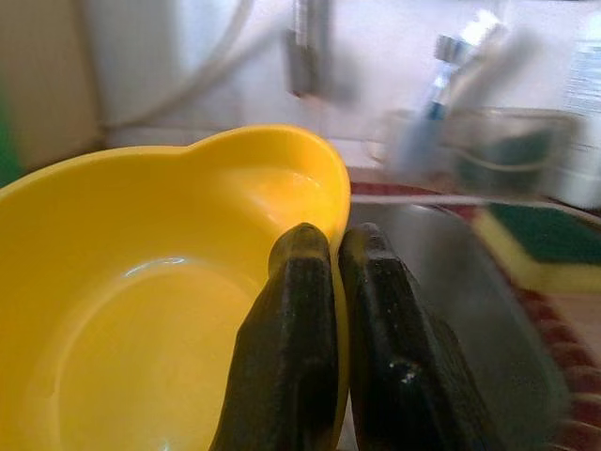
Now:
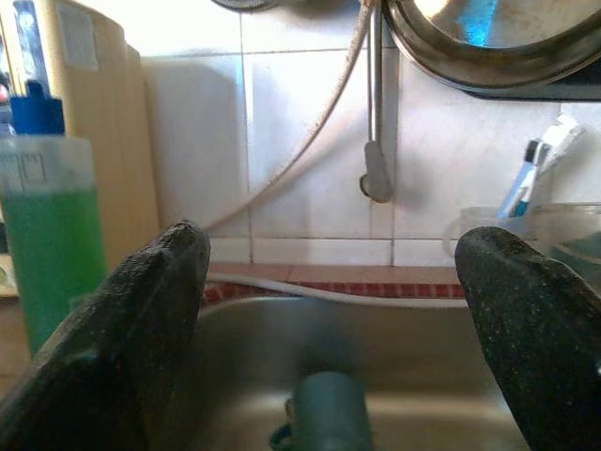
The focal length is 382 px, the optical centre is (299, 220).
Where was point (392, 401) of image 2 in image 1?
hidden
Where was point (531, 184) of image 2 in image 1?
[448, 86]
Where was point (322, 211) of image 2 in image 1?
[255, 105]
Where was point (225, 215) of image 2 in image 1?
[161, 104]
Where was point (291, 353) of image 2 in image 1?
hidden
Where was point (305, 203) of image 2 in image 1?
[238, 96]
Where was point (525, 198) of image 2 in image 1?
[443, 101]
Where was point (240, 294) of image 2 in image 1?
hidden
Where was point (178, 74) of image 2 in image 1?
out of view
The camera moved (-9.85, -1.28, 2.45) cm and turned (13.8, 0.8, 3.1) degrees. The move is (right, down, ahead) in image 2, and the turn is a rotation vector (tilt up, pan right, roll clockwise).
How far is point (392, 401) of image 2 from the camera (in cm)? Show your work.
Match in image 1: hidden, so can't triangulate
Estimated depth ~ 42.8 cm
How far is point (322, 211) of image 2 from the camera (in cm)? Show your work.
Match in image 1: (255, 105)
Lens distortion: small
Without the rotation = (255, 105) rotated by (-13.8, -0.8, -3.1) degrees = (248, 203)
Parallax in x = 248 - 322 = -74 px
Pixels from centre = 248 - 299 = -51 px
Depth = (focal length * move right - pixels from centre * move ahead) / parallax = (382 * (-9.85) - (-51) * 2.45) / (-74) = (-3762.7 - (-124.95)) / (-74) = -3637.75 / (-74) = 49.2 cm
